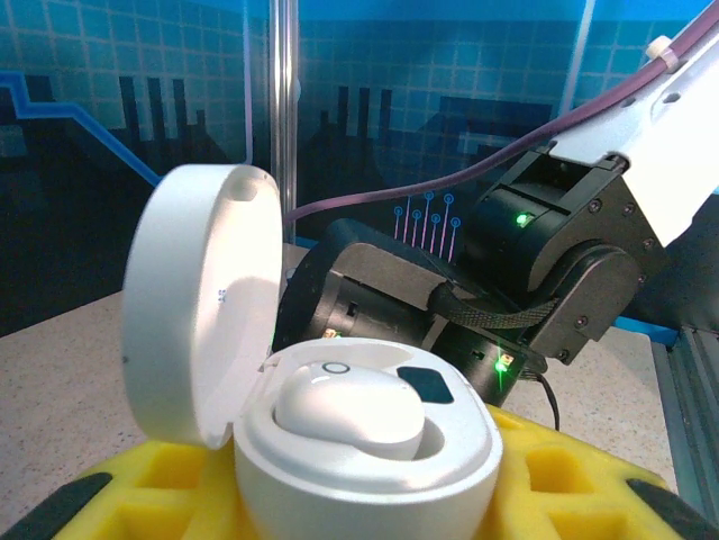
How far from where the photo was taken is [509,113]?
2.212 feet

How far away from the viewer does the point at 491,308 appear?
0.191m

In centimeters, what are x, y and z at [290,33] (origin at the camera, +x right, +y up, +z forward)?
(-12.5, 42.7, 78.7)

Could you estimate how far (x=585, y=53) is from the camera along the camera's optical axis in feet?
1.983

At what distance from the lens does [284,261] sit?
79.0 centimetres

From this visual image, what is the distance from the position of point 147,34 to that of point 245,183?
666mm

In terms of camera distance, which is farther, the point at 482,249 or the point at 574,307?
the point at 482,249

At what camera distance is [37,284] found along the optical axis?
0.541 meters

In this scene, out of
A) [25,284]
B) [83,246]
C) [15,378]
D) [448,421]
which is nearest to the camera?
[448,421]

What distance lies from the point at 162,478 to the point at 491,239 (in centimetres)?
18.5

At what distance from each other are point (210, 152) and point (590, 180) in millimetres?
676

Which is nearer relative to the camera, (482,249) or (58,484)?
(482,249)

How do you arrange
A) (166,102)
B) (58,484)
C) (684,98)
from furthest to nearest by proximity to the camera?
(166,102)
(58,484)
(684,98)

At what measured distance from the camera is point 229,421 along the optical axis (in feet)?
0.210

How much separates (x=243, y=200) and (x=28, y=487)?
0.394 metres

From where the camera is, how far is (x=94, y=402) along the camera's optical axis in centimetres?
42.5

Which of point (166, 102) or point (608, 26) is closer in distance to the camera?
point (608, 26)

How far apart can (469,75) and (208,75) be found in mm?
416

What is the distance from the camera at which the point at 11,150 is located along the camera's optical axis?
48.7 cm

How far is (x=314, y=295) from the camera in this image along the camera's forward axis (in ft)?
0.601

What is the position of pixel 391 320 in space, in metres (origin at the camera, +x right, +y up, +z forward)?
(0.014, -0.022, 0.188)

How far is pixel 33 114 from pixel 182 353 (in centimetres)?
60.7

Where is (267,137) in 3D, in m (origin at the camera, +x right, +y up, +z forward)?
(-0.179, 0.258, 0.856)
